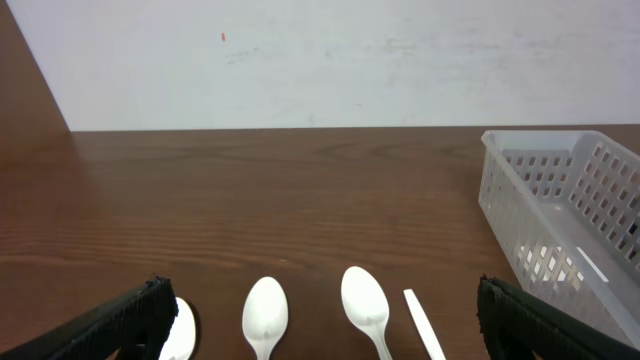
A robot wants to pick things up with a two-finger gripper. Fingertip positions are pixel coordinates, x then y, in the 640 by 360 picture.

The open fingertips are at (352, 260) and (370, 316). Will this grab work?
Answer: No

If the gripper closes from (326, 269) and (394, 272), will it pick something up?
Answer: No

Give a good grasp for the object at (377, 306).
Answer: [[321, 296], [407, 298]]

